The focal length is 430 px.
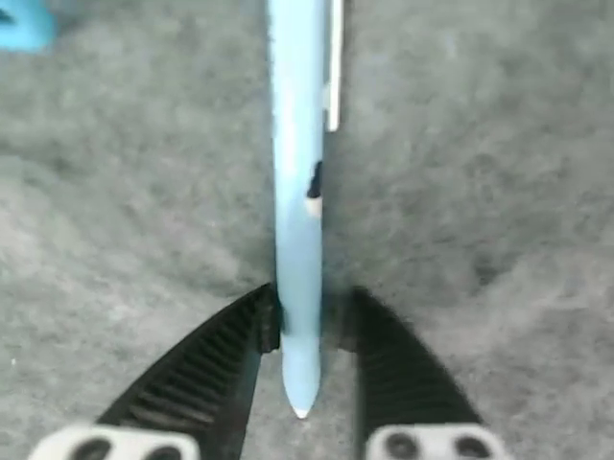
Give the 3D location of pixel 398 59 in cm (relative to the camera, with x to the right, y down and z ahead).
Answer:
(2.2, -3.8, 9.9)

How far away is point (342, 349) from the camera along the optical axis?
141 mm

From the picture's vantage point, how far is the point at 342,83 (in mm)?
102

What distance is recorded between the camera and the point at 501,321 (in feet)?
0.43

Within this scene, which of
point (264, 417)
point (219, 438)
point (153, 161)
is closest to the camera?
point (219, 438)

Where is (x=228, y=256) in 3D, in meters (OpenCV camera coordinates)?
(-0.021, 0.009, 0.126)

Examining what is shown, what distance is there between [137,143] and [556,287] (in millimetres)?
121

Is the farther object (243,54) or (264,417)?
(264,417)

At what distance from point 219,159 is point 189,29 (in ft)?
0.10

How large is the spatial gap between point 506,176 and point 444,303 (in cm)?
4.1

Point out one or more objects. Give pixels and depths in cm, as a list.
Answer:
- slim light-blue pen [296,193]: 10.8 cm

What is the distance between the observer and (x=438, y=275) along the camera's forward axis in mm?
125

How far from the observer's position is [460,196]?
0.11 m

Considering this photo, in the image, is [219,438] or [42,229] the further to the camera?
[42,229]

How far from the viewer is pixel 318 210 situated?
0.11 metres

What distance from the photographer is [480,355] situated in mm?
137

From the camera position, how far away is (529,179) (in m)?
0.11

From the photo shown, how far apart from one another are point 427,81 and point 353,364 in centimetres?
9.0
